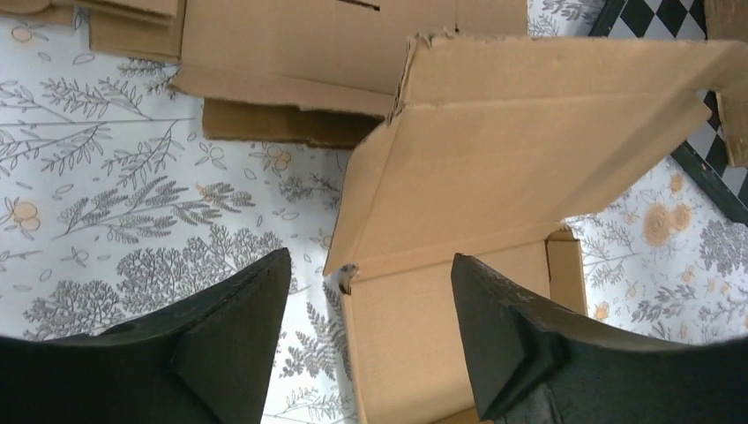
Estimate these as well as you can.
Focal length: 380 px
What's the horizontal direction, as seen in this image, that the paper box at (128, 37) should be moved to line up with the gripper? Right
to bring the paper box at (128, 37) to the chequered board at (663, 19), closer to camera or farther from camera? Farther
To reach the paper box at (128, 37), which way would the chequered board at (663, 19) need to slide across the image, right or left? Left
